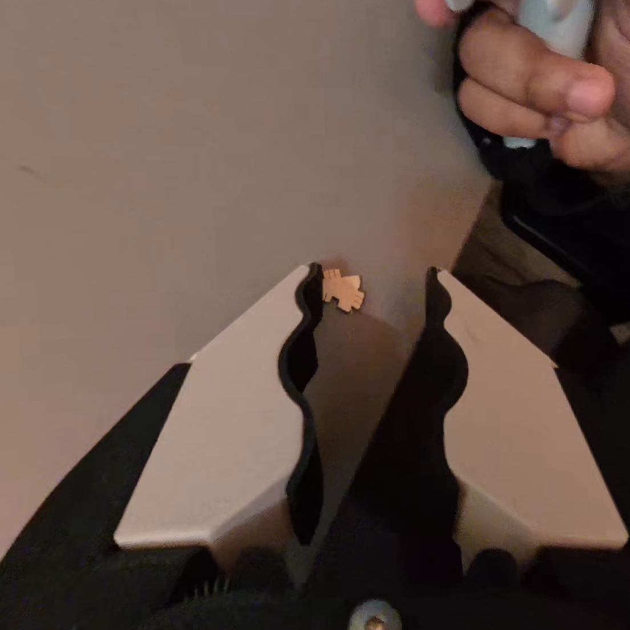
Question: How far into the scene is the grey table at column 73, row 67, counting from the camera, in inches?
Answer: 5.9 in

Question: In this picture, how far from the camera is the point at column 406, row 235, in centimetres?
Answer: 17.5 cm

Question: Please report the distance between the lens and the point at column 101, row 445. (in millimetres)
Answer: 83 mm

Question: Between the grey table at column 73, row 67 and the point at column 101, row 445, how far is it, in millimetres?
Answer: 122 mm

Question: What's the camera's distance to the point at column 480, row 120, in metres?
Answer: 0.167 m

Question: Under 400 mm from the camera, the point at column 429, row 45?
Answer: yes

